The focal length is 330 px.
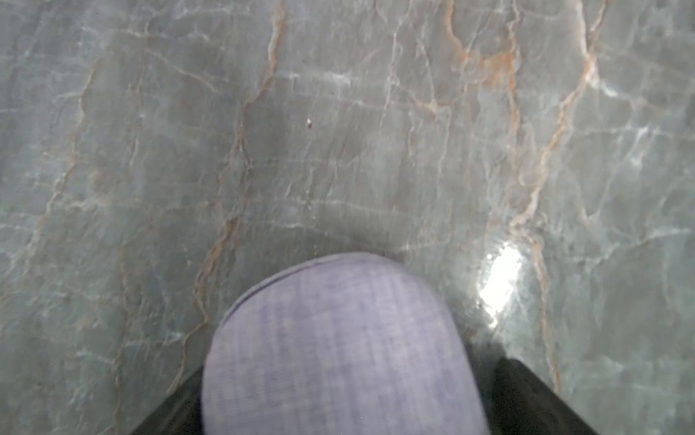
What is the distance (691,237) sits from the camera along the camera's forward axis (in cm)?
9.3

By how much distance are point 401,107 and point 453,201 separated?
3.1cm

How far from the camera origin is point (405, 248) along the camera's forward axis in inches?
3.89

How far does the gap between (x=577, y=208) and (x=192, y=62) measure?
12.6cm

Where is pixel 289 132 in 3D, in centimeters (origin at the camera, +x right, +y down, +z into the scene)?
(-1.8, -2.5, 10.0)

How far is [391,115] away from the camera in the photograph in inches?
3.85

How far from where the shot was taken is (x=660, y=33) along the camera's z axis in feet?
0.299

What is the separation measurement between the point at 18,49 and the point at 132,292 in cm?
8.3

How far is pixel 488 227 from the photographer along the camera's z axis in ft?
0.318

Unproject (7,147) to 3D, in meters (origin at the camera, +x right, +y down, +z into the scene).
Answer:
(-0.109, -0.021, 0.107)

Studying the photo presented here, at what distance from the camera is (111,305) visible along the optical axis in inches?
4.17

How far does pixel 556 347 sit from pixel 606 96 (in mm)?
72

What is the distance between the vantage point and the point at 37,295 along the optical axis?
0.108 metres

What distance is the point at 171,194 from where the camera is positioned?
0.340ft

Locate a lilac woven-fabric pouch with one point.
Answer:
(337, 406)
